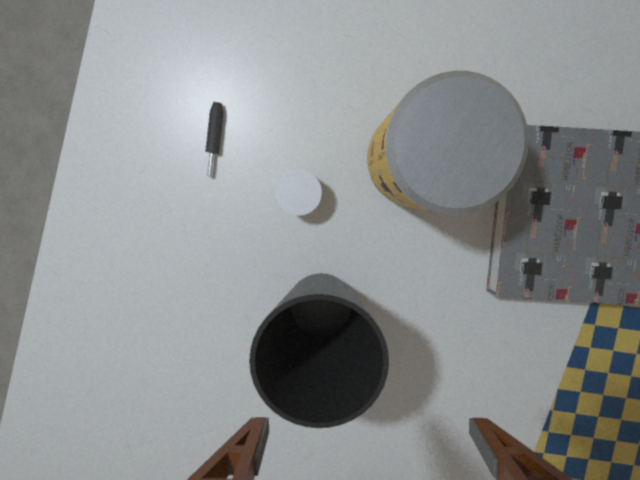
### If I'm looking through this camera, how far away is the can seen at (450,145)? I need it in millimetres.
Maybe 223 millimetres.

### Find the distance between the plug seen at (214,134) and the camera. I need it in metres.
0.321 metres.

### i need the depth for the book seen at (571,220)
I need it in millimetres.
About 316 millimetres.

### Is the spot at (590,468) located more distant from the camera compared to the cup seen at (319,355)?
yes

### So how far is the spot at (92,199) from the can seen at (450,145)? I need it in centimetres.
The distance is about 27.0 centimetres.

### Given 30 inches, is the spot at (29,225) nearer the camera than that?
no

